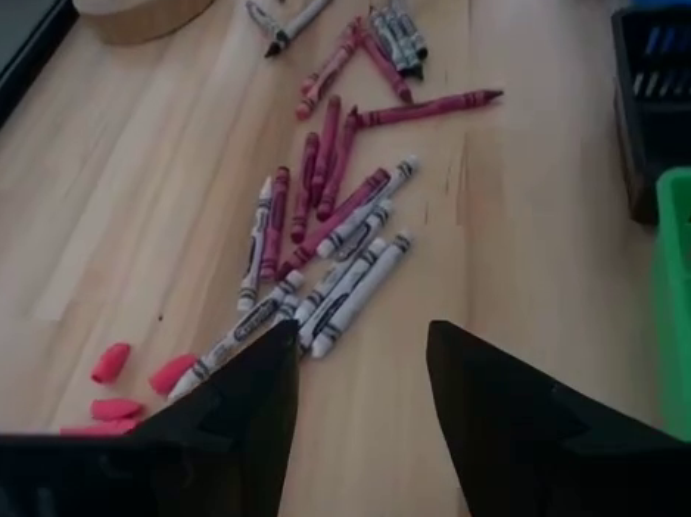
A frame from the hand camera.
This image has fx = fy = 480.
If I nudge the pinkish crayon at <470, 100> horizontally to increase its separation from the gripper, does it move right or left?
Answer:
Right
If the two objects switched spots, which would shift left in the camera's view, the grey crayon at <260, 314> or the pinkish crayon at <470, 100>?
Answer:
The pinkish crayon
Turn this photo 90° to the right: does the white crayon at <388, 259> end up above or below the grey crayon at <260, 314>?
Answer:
Below
